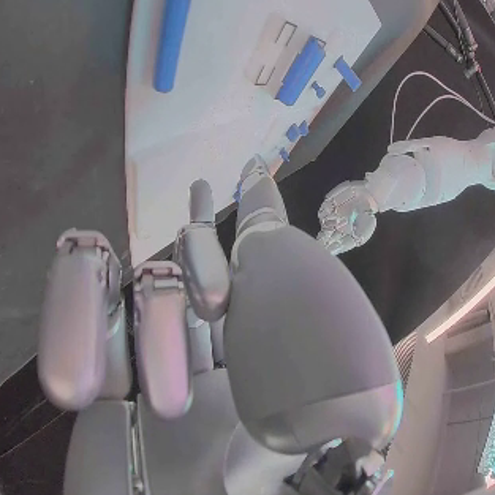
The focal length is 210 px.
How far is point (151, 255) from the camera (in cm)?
34.7
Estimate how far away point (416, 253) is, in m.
0.84
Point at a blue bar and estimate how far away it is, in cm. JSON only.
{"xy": [309, 59], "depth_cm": 16.8}
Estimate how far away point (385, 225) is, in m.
0.90
